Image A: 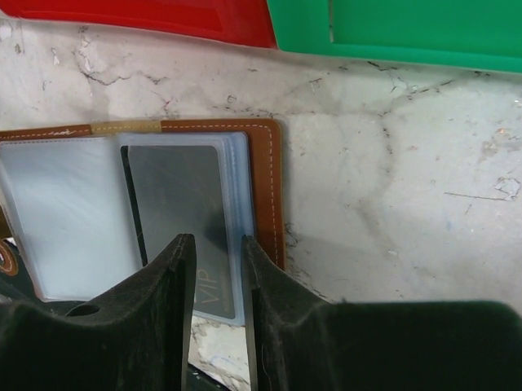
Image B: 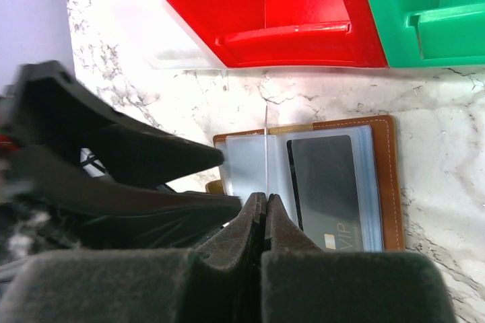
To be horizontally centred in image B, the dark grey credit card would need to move left.
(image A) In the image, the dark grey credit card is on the left.
